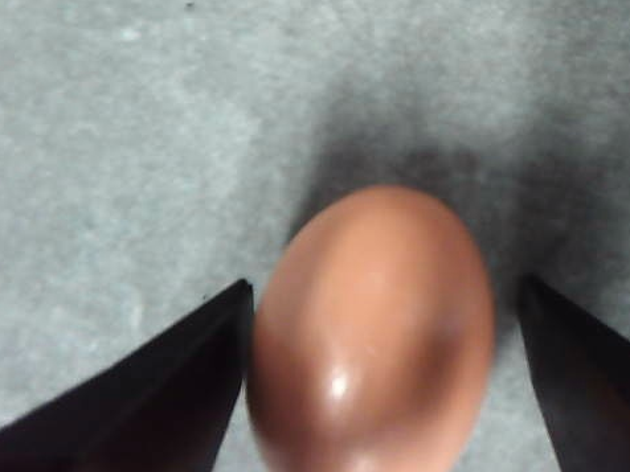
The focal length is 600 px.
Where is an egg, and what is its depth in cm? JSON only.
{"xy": [372, 337], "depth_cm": 9.1}
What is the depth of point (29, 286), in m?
0.14
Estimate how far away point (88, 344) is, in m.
0.14
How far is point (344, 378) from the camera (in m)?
0.09
